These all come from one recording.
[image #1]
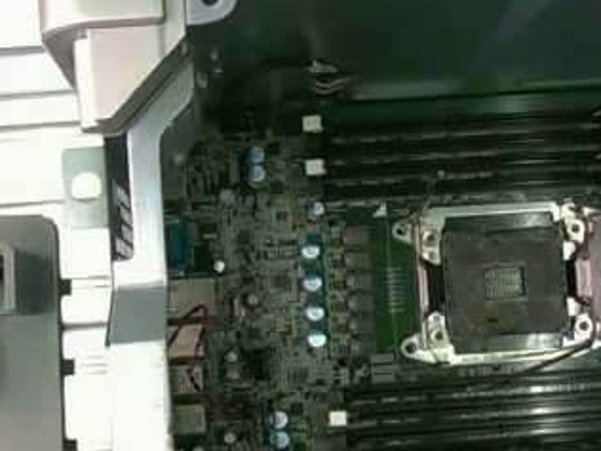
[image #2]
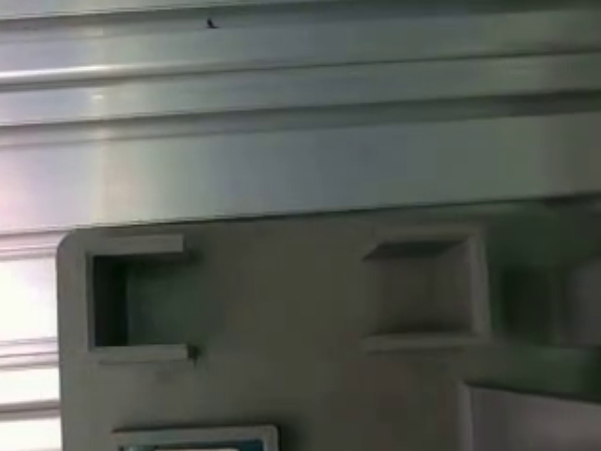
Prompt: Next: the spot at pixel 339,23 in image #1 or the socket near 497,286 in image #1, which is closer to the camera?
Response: spot at pixel 339,23 in image #1

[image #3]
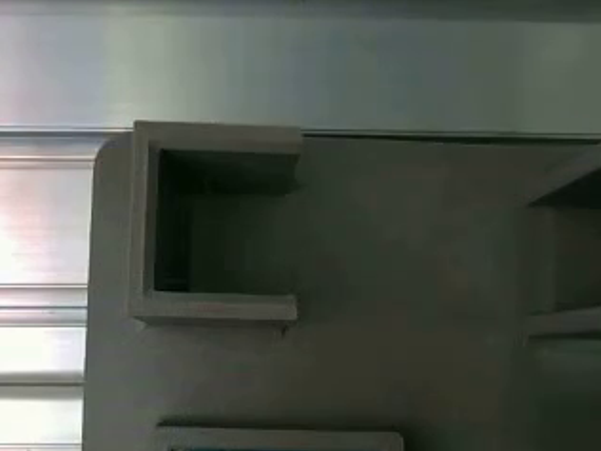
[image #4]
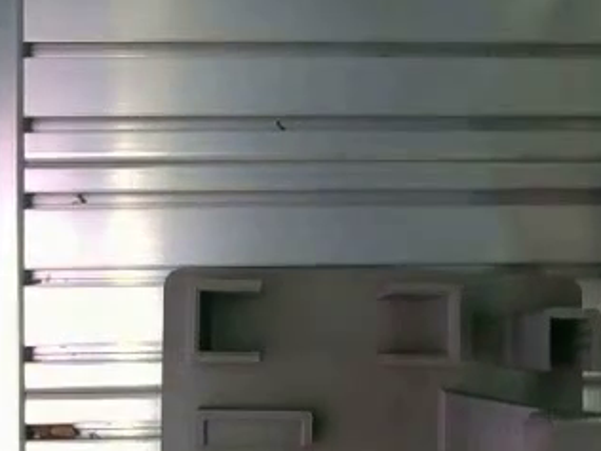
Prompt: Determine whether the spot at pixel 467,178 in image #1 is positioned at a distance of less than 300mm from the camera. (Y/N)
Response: N

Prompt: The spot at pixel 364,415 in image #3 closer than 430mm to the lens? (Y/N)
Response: Y

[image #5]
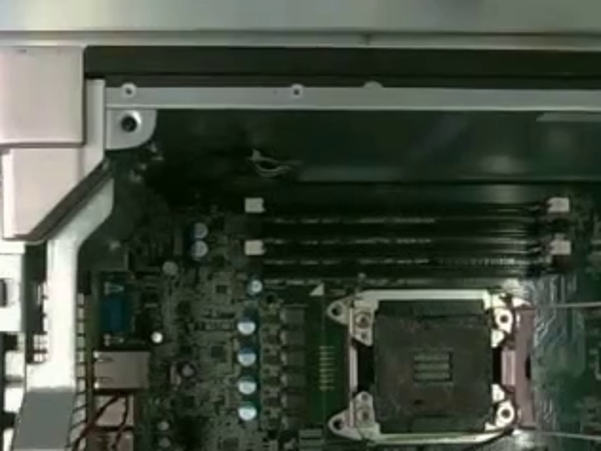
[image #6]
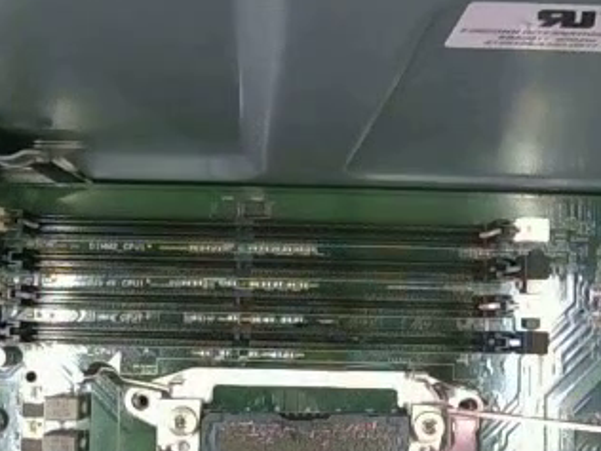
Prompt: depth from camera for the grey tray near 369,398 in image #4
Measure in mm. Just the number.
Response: 381

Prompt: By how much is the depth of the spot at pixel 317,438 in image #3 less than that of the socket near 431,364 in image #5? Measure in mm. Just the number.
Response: 203

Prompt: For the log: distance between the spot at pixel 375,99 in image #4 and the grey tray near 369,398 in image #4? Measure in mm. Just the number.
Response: 157

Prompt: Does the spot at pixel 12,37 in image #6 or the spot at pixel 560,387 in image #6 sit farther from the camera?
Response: spot at pixel 560,387 in image #6

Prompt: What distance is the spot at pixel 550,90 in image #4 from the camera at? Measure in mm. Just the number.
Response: 423

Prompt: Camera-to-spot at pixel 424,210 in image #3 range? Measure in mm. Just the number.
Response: 191

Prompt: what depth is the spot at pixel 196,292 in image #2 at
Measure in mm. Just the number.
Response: 266

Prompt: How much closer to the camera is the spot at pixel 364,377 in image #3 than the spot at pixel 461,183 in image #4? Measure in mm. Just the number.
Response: 228

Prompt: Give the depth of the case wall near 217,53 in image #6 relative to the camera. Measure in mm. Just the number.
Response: 131

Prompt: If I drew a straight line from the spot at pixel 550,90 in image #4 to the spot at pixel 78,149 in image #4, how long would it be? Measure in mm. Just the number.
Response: 253

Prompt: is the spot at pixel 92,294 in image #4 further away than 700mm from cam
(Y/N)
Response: N

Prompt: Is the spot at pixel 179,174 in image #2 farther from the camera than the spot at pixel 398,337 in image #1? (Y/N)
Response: N

